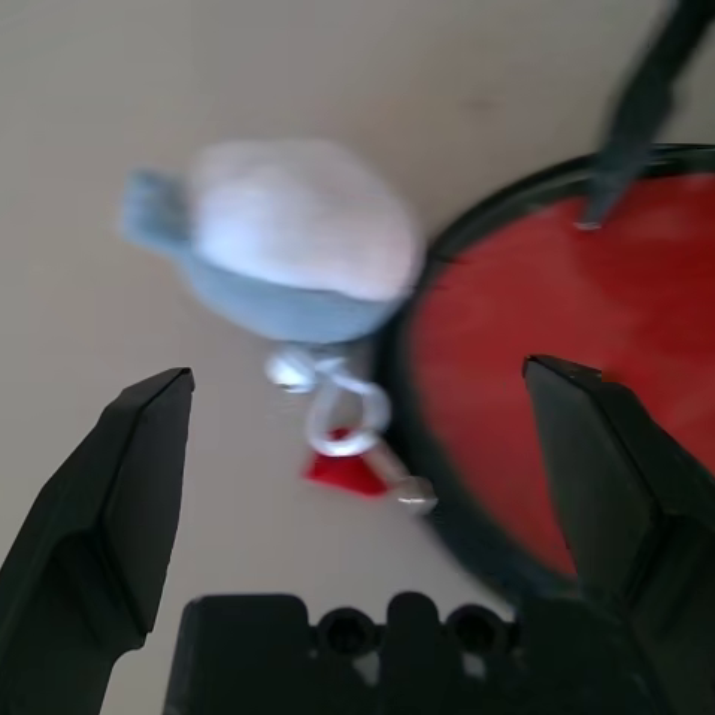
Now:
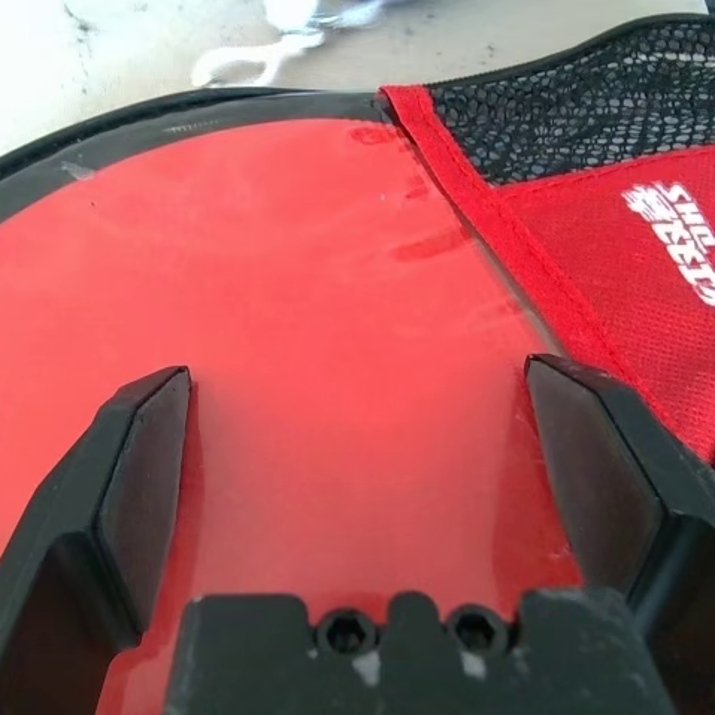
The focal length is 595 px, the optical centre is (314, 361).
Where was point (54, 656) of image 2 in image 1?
on the gripper
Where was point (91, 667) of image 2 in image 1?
on the gripper
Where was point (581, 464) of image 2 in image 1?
on the gripper
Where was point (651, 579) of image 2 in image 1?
on the gripper
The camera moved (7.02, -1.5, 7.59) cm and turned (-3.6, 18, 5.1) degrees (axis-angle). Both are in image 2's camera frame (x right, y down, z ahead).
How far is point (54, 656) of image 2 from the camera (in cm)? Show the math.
Same point in image 1: it moves with the camera, so can't triangulate
Depth: about 7.3 cm
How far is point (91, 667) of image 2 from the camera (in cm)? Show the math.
Same point in image 1: it moves with the camera, so can't triangulate
Depth: about 8.2 cm
